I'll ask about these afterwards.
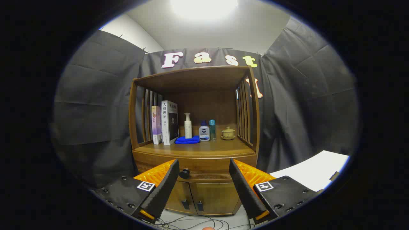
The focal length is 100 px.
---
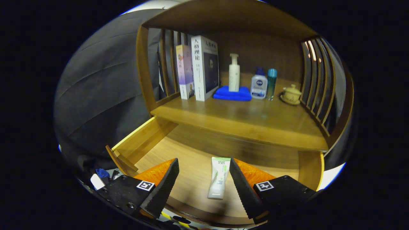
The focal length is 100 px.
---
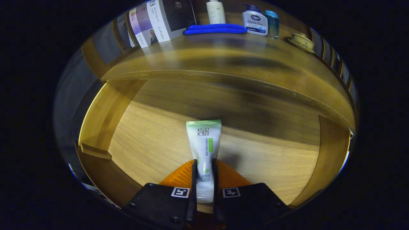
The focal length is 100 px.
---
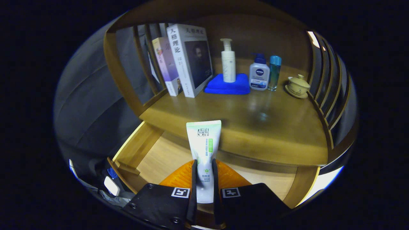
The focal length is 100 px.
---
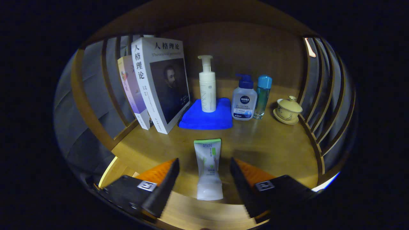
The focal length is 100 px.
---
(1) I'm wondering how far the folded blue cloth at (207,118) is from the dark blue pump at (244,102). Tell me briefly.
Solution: They're about 10.1 cm apart.
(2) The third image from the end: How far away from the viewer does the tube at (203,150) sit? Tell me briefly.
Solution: It's roughly 14.3 cm from the lens.
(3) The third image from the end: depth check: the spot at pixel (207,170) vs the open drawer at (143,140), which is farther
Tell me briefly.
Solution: The open drawer at (143,140) is deeper.
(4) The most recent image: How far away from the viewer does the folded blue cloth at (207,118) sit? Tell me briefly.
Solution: Somewhere near 26.0 cm.
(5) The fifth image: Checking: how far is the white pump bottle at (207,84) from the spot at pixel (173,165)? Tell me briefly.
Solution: It comes to 21.6 cm.
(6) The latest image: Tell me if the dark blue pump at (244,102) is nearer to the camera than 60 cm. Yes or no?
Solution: yes
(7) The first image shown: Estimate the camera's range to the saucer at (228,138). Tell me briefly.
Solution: The depth is 58.8 cm.
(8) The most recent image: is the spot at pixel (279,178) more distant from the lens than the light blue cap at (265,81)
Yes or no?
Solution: no
